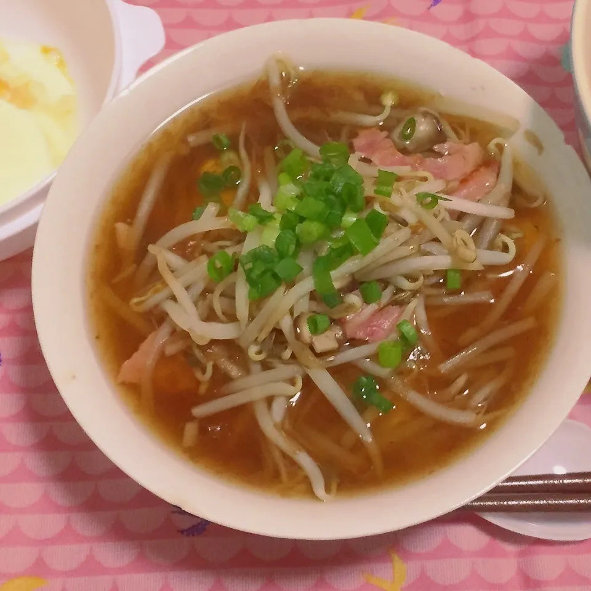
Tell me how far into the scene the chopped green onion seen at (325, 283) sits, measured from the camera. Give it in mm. 286 mm.
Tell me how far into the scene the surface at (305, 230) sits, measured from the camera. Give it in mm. 287 mm.
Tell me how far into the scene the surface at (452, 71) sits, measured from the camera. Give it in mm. 316 mm.
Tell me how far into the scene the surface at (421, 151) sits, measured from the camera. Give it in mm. 328 mm.
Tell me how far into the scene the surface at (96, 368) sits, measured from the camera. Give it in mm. 296 mm.
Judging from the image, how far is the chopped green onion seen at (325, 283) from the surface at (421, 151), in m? 0.08 m.
